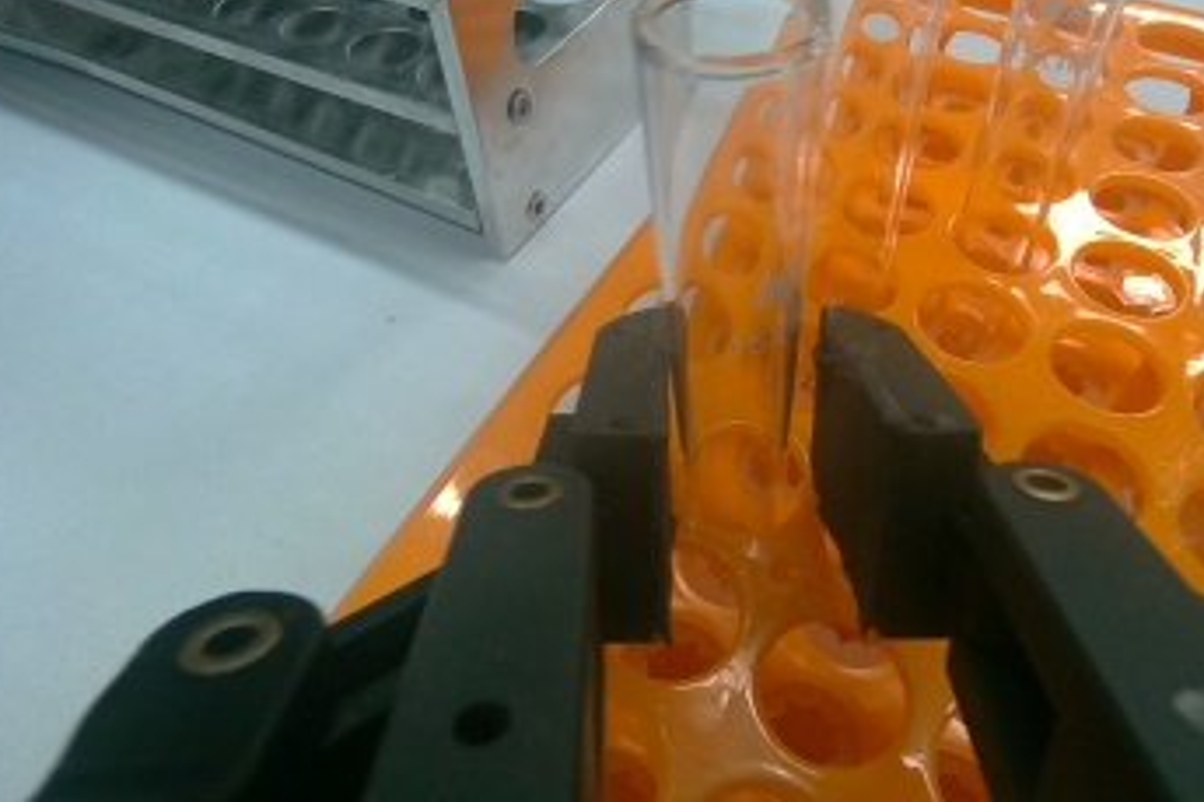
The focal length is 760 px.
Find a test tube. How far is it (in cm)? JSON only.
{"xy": [1013, 173], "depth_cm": 15.6}
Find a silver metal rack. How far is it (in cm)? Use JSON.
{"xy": [428, 75], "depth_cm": 17.9}
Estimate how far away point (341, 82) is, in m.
0.189
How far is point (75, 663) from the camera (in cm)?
14.3
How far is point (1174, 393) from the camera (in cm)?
12.0
